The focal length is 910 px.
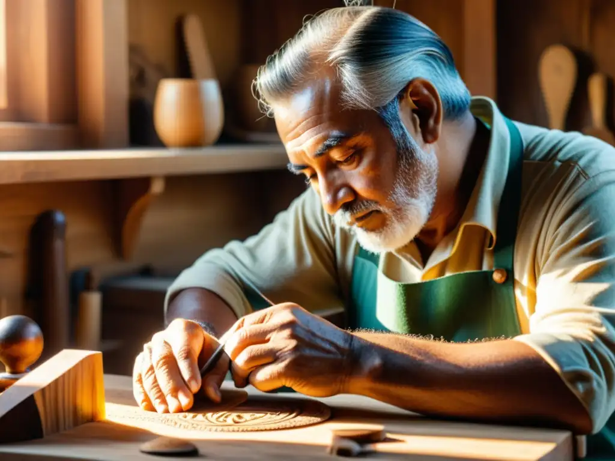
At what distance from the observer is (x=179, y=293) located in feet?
7.17

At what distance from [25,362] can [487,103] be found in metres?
1.22

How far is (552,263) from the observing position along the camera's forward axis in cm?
178

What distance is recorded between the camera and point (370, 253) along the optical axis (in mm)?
2248

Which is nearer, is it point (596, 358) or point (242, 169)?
point (596, 358)

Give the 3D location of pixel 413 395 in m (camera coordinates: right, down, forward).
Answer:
(0.18, 0.28, 1.53)

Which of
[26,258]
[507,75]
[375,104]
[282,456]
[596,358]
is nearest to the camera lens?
[282,456]

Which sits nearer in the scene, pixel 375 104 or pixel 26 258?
pixel 375 104

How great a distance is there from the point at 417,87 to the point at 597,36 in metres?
1.25

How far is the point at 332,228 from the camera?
236cm

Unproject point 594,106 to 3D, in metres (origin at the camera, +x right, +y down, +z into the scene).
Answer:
(0.91, -0.39, 2.89)

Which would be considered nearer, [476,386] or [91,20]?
[476,386]

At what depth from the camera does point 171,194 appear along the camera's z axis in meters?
3.03

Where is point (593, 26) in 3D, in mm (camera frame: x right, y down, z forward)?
(913, -650, 2918)

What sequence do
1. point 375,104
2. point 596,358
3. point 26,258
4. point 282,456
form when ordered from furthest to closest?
point 26,258 > point 375,104 > point 596,358 > point 282,456

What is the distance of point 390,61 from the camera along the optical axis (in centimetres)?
188

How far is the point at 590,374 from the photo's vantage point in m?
1.51

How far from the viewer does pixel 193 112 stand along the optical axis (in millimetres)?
2717

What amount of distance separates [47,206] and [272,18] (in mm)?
1312

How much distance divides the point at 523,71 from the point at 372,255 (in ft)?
3.84

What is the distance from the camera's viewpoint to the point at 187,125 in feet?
8.89

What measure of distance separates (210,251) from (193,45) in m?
0.98

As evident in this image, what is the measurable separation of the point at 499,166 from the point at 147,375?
2.92ft
